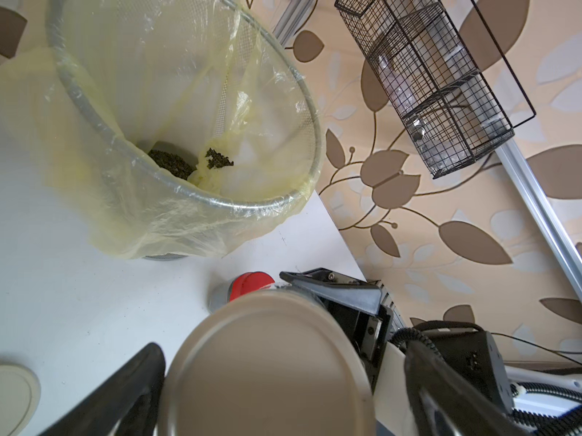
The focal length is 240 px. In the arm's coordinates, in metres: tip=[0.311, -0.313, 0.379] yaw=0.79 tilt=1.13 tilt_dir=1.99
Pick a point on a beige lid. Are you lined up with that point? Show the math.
Beige lid: at (267, 373)
Spot straight below the gripper: (285, 355)
Offset right in the image ≈ -0.011 m
Offset up in the image ≈ -0.006 m
Image right, in the arm's axes = (cos(yaw), sin(yaw)) = (cos(0.79), sin(0.79)) = (0.704, 0.710)
Image up, in the arm's axes = (-sin(yaw), cos(yaw)) = (-0.710, 0.704)
Move = offset right × image right + offset up × image up = -0.011 × (0.704, 0.710) + (-0.006) × (-0.710, 0.704) = (-0.003, -0.012) m
Goal = tip + move = (0.311, -0.313) + (-0.003, -0.012) = (0.308, -0.325) m
Length of the move = √((-0.003)² + (-0.012)²) = 0.012 m
Lined up (within 0.02 m)? 0.012 < 0.02, so yes
